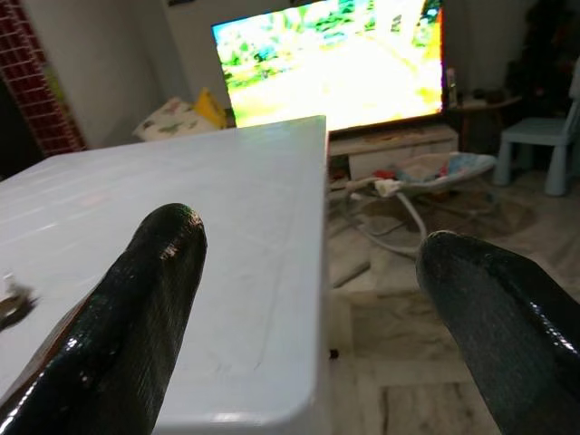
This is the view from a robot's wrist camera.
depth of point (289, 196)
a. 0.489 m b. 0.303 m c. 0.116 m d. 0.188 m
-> a
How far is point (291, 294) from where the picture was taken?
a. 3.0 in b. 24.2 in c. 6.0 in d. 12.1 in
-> d
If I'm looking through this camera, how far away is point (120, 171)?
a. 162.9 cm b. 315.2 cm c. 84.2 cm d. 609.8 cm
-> c
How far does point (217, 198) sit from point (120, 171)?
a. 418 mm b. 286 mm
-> a
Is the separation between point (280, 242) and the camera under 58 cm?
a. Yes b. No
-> a
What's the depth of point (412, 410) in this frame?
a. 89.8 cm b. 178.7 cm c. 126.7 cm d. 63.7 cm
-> a
